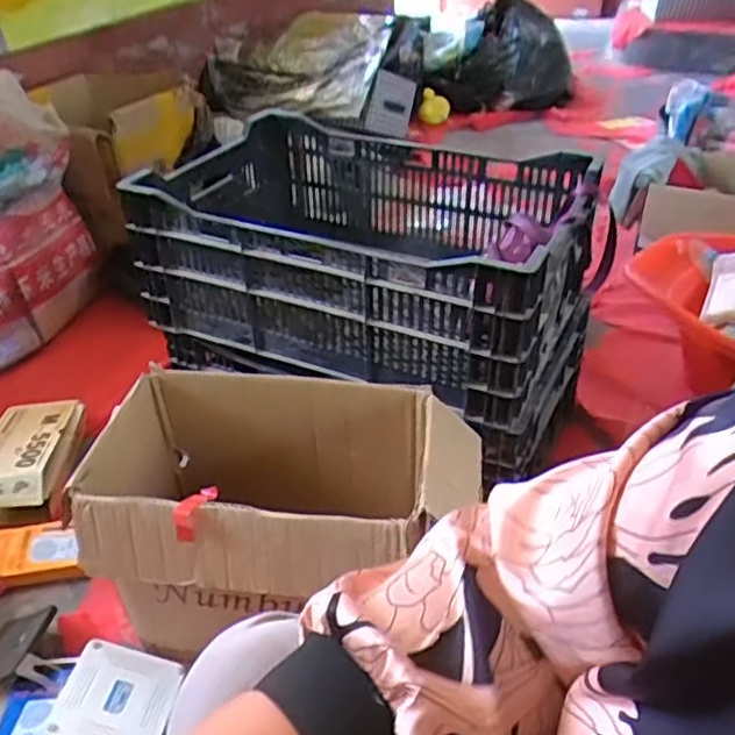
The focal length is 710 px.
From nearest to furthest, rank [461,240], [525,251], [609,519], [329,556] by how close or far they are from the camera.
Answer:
[609,519]
[329,556]
[525,251]
[461,240]

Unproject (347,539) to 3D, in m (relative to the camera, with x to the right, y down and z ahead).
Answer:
(-0.020, 0.170, 0.704)

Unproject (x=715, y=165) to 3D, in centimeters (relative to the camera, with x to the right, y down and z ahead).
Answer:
(86.5, -50.1, 176.6)

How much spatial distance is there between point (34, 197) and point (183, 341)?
70.7 cm

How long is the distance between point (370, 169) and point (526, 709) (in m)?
1.158

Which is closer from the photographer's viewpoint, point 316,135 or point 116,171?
point 316,135

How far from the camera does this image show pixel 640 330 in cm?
152.4

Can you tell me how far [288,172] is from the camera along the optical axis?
1.408 meters

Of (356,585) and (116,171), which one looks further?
(116,171)

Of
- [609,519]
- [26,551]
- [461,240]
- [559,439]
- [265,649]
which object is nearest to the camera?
[609,519]

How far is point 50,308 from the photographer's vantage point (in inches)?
63.65

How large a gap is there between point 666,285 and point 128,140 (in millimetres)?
1291

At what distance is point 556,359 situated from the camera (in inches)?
42.44

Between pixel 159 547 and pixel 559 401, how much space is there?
2.430 feet

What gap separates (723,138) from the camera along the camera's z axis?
179.2 centimetres

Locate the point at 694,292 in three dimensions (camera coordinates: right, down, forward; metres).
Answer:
(0.621, -0.142, 1.349)

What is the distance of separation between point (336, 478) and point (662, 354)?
833 mm

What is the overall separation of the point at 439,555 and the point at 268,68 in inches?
101.94

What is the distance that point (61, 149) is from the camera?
1.632m

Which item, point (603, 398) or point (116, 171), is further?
point (116, 171)

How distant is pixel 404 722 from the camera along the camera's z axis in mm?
271

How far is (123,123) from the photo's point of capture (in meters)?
1.709

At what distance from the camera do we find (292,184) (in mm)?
1417
